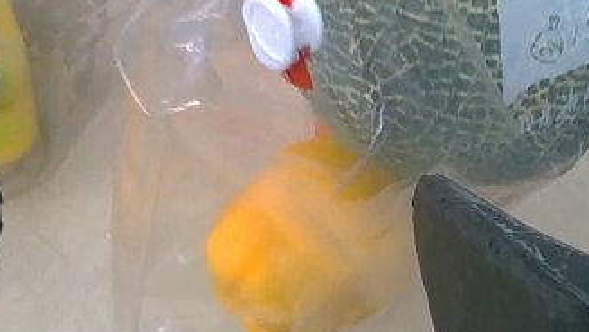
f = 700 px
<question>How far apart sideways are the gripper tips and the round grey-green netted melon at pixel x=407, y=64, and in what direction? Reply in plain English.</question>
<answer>The horizontal offset in the image from the tool tip to the round grey-green netted melon is 2.1 inches to the right.</answer>
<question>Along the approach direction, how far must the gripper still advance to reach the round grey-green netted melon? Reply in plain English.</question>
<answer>Along the tool axis, the round grey-green netted melon sits beyond the tool tip by 2.0 inches.</answer>
